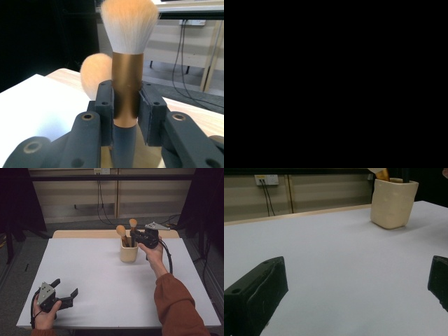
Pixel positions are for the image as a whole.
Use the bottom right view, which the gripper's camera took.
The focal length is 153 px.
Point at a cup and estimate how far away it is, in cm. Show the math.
Location: (393, 202)
Endpoints: (372, 200), (412, 207)
Size in pixels = √((412 - 372)² + (207 - 200)²) = 41 px
Physical size ≈ 9.6 cm
Depth = focal length × physical size / size in pixels = 153 × 9.6 / 41 = 35.8 cm
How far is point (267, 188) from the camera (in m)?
1.282
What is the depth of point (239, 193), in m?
1.197
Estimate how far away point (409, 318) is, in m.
0.175
